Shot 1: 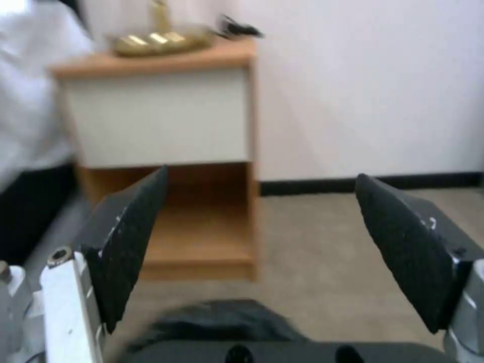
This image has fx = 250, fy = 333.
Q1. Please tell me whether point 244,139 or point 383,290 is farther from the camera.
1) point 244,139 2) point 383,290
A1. 2) point 383,290

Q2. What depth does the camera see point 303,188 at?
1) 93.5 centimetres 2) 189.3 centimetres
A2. 1) 93.5 centimetres

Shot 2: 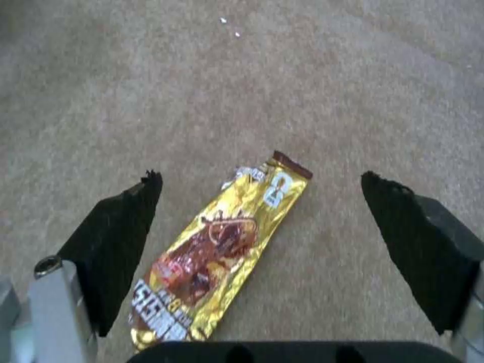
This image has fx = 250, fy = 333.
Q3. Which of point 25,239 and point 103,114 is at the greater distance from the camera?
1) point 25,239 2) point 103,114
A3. 2) point 103,114

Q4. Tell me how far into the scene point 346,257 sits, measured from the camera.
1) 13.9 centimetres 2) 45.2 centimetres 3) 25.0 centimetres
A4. 3) 25.0 centimetres

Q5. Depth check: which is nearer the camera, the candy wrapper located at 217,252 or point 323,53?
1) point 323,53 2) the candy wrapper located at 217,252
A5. 2) the candy wrapper located at 217,252

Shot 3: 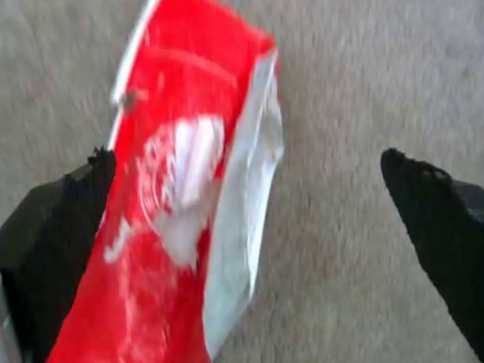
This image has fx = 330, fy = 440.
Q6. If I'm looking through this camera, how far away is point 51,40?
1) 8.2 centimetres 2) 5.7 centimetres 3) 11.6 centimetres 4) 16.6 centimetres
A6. 4) 16.6 centimetres

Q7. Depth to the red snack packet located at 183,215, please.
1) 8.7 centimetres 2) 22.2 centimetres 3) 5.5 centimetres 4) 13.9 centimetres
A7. 4) 13.9 centimetres

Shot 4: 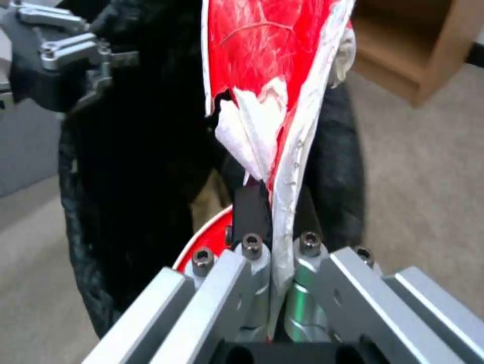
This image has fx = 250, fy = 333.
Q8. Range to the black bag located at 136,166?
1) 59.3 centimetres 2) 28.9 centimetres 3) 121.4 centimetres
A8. 2) 28.9 centimetres

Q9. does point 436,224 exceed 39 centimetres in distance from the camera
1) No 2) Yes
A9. 2) Yes

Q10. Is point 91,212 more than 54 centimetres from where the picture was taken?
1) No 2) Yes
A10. 1) No

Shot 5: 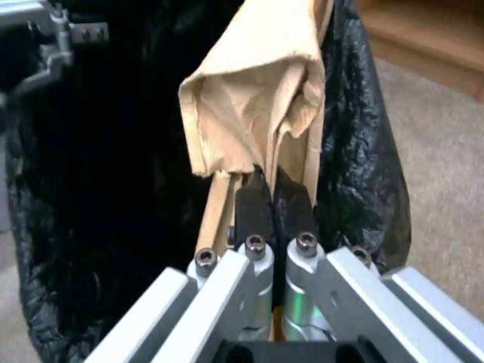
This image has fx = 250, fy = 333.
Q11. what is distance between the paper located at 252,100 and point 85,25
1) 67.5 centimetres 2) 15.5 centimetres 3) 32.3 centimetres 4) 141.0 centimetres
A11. 2) 15.5 centimetres

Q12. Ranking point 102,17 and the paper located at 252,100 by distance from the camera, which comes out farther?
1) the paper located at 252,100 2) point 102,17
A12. 2) point 102,17

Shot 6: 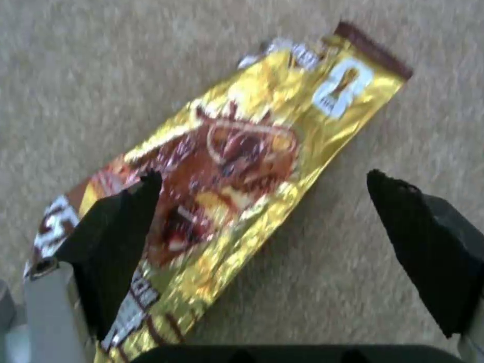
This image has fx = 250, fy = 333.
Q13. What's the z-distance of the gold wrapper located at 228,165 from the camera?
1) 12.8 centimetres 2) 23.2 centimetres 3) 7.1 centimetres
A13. 1) 12.8 centimetres

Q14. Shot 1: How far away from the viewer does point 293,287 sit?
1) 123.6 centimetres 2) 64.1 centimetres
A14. 2) 64.1 centimetres

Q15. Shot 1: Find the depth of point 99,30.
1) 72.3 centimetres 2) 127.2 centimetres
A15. 1) 72.3 centimetres

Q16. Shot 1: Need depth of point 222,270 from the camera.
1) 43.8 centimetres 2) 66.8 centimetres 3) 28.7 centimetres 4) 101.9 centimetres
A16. 2) 66.8 centimetres

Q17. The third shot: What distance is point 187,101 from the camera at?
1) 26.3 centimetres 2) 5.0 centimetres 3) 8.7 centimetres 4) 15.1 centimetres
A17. 4) 15.1 centimetres

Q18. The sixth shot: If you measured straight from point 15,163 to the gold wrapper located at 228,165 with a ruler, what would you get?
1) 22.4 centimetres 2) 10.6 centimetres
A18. 2) 10.6 centimetres

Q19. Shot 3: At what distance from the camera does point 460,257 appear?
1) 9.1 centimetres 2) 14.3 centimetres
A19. 1) 9.1 centimetres

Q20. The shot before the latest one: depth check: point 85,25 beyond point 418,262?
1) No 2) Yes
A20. 1) No

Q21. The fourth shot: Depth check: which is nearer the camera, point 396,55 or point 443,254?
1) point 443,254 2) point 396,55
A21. 1) point 443,254

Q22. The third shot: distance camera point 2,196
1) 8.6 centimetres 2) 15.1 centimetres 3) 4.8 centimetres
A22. 2) 15.1 centimetres

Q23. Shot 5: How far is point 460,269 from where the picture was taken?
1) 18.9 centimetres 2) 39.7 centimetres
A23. 2) 39.7 centimetres

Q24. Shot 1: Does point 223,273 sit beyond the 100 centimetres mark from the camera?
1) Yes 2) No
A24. 2) No

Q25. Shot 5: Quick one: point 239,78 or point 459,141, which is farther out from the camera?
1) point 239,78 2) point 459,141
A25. 2) point 459,141

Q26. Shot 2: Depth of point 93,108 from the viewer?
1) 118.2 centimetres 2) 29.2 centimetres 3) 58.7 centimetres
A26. 2) 29.2 centimetres

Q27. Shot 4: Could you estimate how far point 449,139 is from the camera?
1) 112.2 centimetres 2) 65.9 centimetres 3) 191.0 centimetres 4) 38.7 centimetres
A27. 2) 65.9 centimetres

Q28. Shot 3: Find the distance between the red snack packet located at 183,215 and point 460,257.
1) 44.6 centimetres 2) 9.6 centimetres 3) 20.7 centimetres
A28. 2) 9.6 centimetres

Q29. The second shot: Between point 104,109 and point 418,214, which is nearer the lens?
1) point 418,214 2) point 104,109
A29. 1) point 418,214

